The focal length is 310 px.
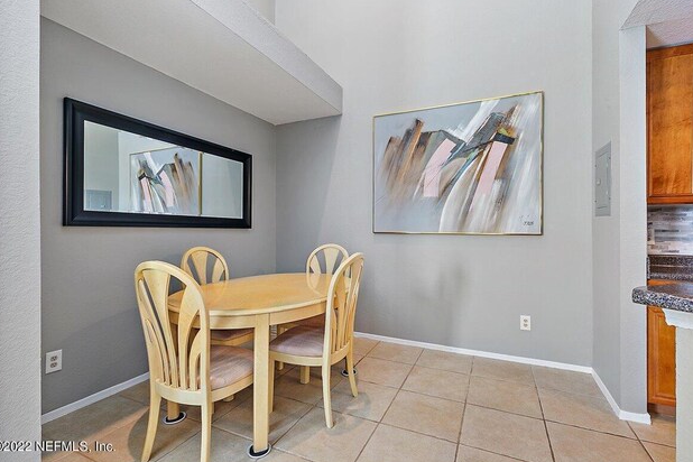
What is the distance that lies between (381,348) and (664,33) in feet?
9.59

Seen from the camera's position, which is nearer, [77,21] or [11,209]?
[11,209]

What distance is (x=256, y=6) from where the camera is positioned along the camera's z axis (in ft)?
11.3

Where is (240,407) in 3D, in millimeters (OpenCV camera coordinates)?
(-661, 1102, 1978)

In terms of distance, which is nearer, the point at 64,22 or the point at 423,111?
the point at 64,22

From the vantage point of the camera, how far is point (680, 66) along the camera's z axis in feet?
6.25

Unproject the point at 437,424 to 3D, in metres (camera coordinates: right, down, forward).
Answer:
(0.52, 1.10, 1.79)

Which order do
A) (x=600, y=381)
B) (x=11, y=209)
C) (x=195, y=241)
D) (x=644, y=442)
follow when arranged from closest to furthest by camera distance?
(x=11, y=209) → (x=644, y=442) → (x=600, y=381) → (x=195, y=241)

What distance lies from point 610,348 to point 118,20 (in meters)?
3.61

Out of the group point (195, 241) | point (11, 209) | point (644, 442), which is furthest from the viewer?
point (195, 241)

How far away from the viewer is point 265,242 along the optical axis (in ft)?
11.7

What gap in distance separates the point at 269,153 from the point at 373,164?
127 cm

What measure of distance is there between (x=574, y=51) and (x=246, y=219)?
3.21 metres

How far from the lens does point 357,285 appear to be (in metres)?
1.98

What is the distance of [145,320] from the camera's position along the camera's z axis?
1.47 metres

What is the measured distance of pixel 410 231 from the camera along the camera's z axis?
2.96m

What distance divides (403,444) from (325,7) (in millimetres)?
3965

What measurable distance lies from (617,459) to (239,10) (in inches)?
126

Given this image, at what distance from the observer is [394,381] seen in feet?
7.50

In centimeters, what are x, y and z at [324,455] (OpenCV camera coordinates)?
(-11, 110, 155)

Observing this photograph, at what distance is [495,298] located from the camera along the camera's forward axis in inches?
106

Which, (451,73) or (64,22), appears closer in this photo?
(64,22)

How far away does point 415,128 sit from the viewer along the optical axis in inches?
116
